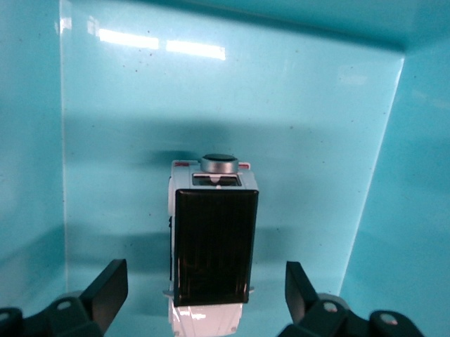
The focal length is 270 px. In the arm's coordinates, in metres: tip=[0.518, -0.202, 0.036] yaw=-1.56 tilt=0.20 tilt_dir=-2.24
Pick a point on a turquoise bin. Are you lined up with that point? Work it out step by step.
Turquoise bin: pixel (325, 93)
Where the gripper would land: (208, 268)
Error right in the image ≈ 0.086 m
Error up in the image ≈ 0.103 m
Image right, in the arm's axes = (cos(yaw), sin(yaw)) = (cos(-1.56), sin(-1.56)) = (0.011, -1.000)
Image up, in the arm's axes = (-sin(yaw), cos(yaw)) = (1.000, 0.011)
Move = error right · image right + error up · image up = 0.086 · (0.011, -1.000) + 0.103 · (1.000, 0.011) = (0.104, -0.085) m
Goal = tip + move = (0.518, -0.202) + (0.104, -0.085) = (0.622, -0.287) m
Distance to move = √(0.104² + (-0.085)²) = 0.134 m
Lined up (within 0.02 m)? 0.134 ≥ 0.02, so no
